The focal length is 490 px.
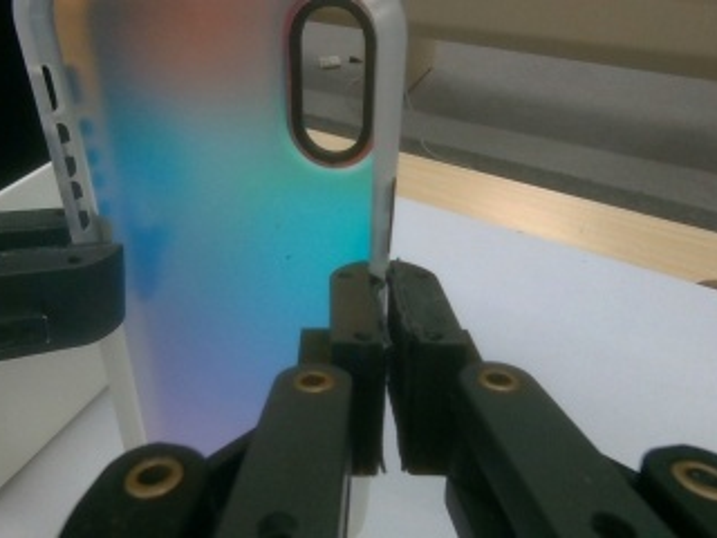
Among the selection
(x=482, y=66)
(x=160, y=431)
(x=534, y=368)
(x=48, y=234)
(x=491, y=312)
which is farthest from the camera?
(x=482, y=66)

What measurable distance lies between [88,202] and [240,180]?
0.032 m

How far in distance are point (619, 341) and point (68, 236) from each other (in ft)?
1.022

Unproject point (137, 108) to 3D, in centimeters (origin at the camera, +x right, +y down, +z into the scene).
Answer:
(-4.3, -3.2, 9.3)

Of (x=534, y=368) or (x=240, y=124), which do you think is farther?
(x=534, y=368)

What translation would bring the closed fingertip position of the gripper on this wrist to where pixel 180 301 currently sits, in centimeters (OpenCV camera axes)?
(-4.8, 0.2, 0.7)

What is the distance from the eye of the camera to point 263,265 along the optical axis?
0.374 ft

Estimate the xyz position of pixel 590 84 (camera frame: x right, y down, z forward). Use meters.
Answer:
(0.958, -0.767, 2.052)

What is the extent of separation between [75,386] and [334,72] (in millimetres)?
2065

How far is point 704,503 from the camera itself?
1.98 inches

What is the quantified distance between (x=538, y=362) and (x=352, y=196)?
0.794ft

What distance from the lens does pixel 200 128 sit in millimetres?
96

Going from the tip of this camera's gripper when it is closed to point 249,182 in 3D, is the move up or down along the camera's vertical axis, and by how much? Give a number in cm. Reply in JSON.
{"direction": "up", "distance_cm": 2.5}

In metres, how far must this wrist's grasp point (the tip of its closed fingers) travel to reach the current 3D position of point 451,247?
0.273

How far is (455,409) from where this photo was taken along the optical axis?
6.9cm

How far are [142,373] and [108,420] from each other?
170mm

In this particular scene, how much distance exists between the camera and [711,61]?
4.252 ft

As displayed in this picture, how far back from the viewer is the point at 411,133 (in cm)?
177.3

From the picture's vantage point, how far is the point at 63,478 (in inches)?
9.74

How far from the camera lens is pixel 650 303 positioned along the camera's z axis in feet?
1.102

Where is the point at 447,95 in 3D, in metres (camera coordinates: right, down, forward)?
(0.356, -0.704, 1.987)

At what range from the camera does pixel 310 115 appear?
72.91 inches

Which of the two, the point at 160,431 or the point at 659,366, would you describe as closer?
the point at 160,431

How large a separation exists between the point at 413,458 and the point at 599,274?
32.3 cm

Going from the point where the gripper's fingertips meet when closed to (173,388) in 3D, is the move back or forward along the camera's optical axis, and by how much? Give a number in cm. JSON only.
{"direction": "forward", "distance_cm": 2.3}

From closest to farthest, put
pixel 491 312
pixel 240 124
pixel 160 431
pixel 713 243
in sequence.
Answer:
pixel 240 124
pixel 160 431
pixel 491 312
pixel 713 243

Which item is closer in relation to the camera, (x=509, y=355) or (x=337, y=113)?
(x=509, y=355)
